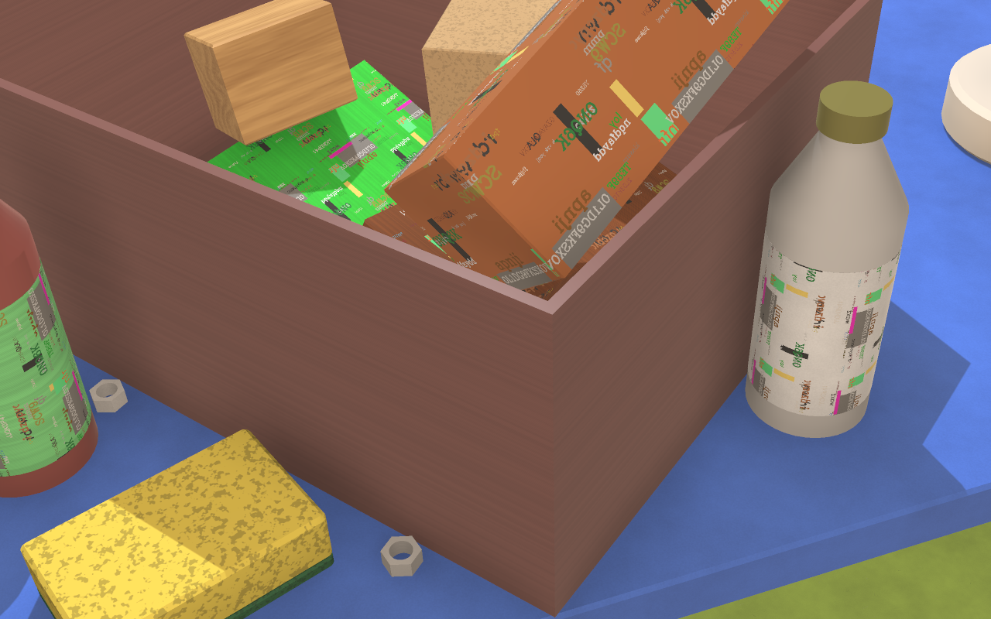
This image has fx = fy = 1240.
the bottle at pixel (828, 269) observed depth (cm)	54
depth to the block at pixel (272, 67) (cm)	68
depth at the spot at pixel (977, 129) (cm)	78
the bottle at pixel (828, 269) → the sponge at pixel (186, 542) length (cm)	30
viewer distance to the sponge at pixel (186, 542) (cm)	53
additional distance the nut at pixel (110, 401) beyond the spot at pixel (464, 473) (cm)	12
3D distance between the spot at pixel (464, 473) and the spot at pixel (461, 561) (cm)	6
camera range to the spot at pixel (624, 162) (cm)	49
